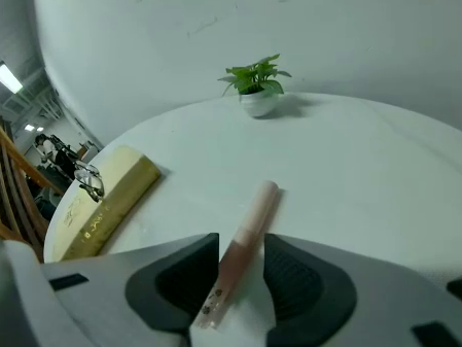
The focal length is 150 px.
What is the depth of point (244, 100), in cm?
22.0
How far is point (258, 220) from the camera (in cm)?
12.2
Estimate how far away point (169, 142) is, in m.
0.300
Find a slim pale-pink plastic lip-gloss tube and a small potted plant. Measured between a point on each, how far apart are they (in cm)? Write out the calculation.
Slim pale-pink plastic lip-gloss tube: at (263, 198), depth ≈ 13.5 cm
Small potted plant: at (259, 92), depth ≈ 20.1 cm
Offset across the image ≈ 12.6 cm
Depth offset = 20.1 − 13.5 = 6.6 cm
Total distance = √(offset across the image² + depth offset²) = √(12.6² + 6.6²) = 14.2 cm
